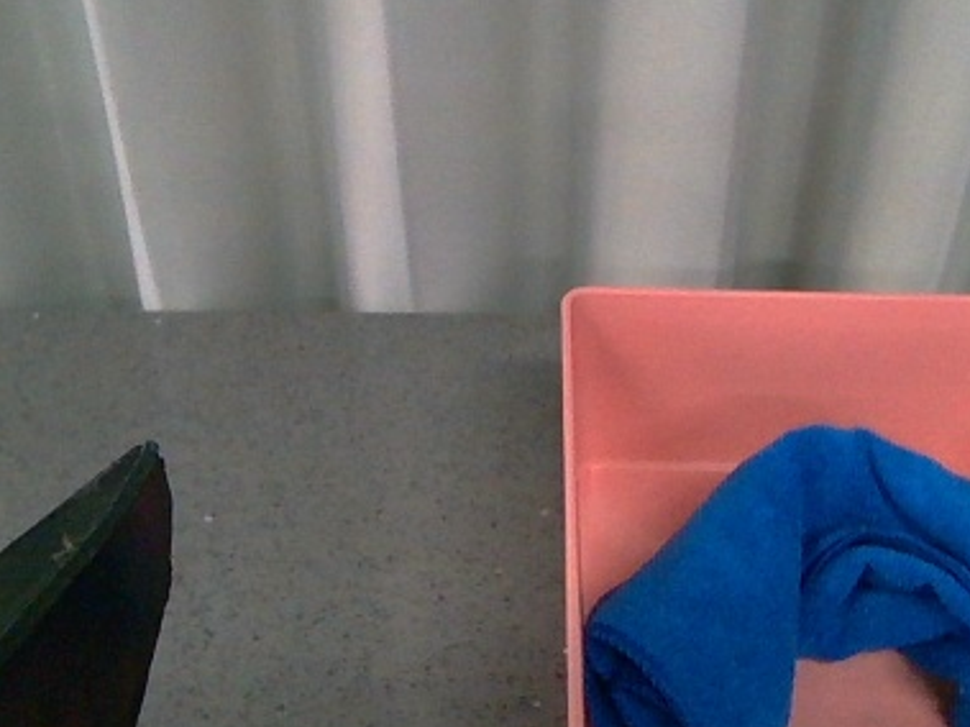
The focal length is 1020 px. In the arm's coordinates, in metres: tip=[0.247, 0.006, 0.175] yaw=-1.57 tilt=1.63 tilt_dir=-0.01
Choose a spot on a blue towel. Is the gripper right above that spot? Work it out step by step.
Blue towel: pixel (835, 623)
Where the gripper would land: below the picture
Gap right in the picture ≈ 0.134 m
Gap up in the picture ≈ 0.231 m
Picture right, in the arm's axes = (cos(yaw), sin(yaw)) = (cos(-1.57), sin(-1.57)) = (0.001, -1.000)
Picture up, in the arm's axes = (-sin(yaw), cos(yaw)) = (1.000, 0.001)
Move = gap right * picture right + gap up * picture up = 0.134 * (0.001, -1.000) + 0.231 * (1.000, 0.001) = (0.231, -0.134) m
New position = tip + move = (0.247, 0.006) + (0.231, -0.134) = (0.478, -0.128) m
Distance to move = sqrt(0.231^2 + (-0.134)^2) = 0.267 m
Lined up (within 0.02 m)? 0.267 >= 0.02, so no
